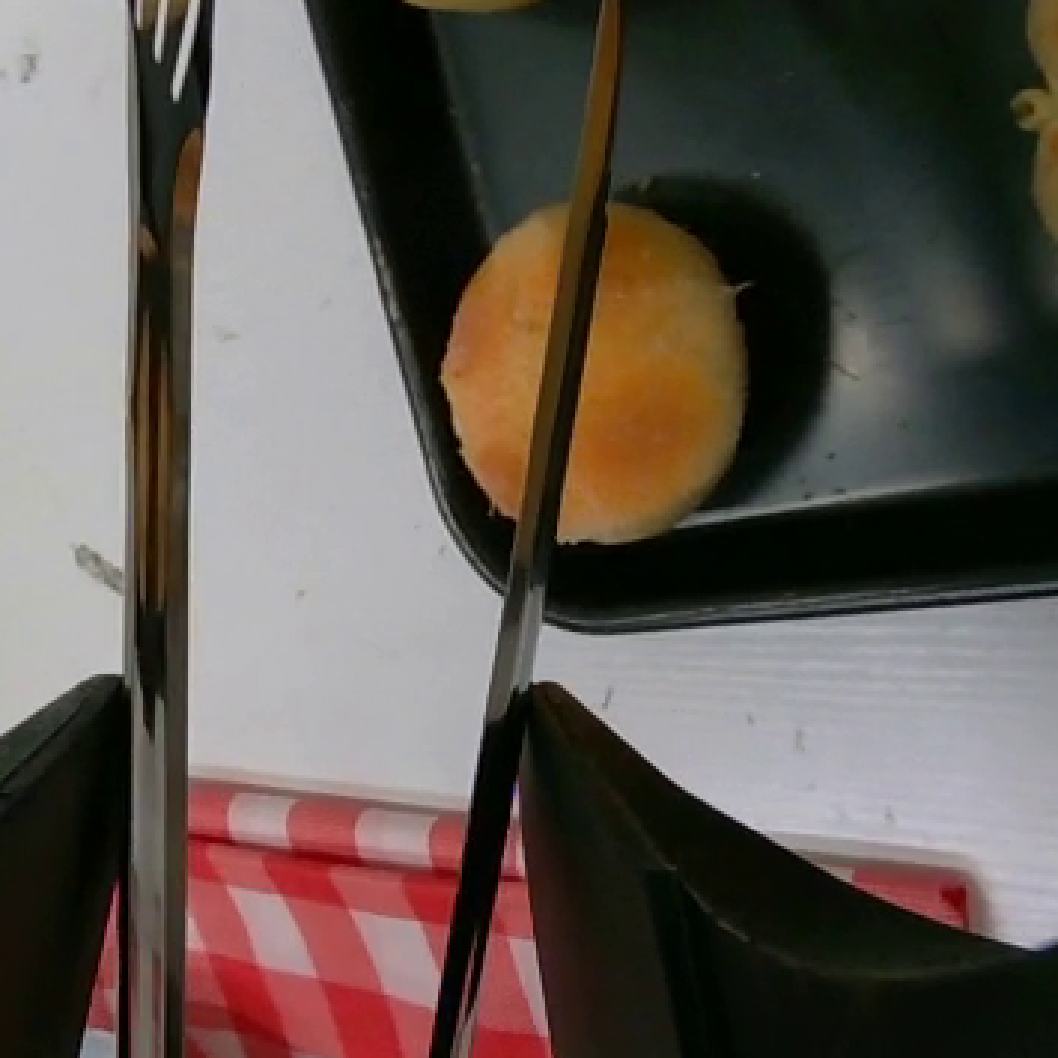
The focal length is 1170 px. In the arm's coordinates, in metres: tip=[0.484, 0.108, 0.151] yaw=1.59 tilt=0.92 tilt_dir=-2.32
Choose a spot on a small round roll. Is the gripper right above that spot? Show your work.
Small round roll: at (624, 377)
Where the gripper would land: (777, 518)
Gap right in the image: about -0.016 m
Gap up in the image: about 0.030 m
Image right, in the arm's axes = (cos(yaw), sin(yaw)) = (cos(1.59), sin(1.59)) = (-0.019, 1.000)
Image up, in the arm's axes = (-sin(yaw), cos(yaw)) = (-1.000, -0.019)
Move = gap right * image right + gap up * image up = -0.016 * (-0.019, 1.000) + 0.030 * (-1.000, -0.019) = (-0.030, -0.017) m
New position = tip + move = (0.484, 0.108) + (-0.030, -0.017) = (0.454, 0.091) m
Distance to move = sqrt((-0.030)^2 + (-0.017)^2) = 0.034 m
Lined up (within 0.02 m)? 0.034 >= 0.02, so no
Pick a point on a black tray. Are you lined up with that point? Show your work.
Black tray: at (880, 25)
Where the gripper would land: (777, 518)
Gap right in the image: about 0.010 m
Gap up in the image: about 0.092 m
Image right, in the arm's axes = (cos(yaw), sin(yaw)) = (cos(1.59), sin(1.59)) = (-0.019, 1.000)
Image up, in the arm's axes = (-sin(yaw), cos(yaw)) = (-1.000, -0.019)
Move = gap right * image right + gap up * image up = 0.010 * (-0.019, 1.000) + 0.092 * (-1.000, -0.019) = (-0.092, 0.008) m
New position = tip + move = (0.484, 0.108) + (-0.092, 0.008) = (0.392, 0.116) m
Distance to move = sqrt((-0.092)^2 + 0.008^2) = 0.092 m
Lined up (within 0.02 m)? 0.092 >= 0.02, so no
